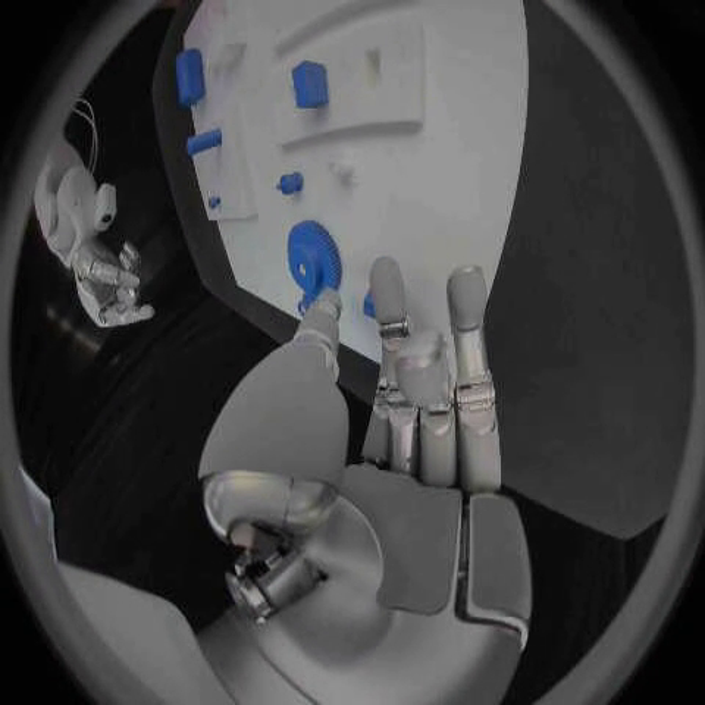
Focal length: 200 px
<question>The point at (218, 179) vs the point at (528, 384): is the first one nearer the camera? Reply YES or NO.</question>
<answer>NO</answer>
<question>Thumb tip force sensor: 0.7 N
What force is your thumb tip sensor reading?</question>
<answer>0.7 N</answer>
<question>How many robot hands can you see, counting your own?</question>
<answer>I can see two robot hands.</answer>
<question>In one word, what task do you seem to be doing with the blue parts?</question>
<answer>Assembly</answer>
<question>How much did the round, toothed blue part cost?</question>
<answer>Can't tell from the photo.</answer>
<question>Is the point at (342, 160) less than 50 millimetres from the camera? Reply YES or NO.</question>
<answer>NO</answer>
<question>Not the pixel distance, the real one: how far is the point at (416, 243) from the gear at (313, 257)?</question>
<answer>About 83 millimetres, straight-line.</answer>
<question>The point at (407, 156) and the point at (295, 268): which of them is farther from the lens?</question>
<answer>The point at (295, 268) lies farther out.</answer>
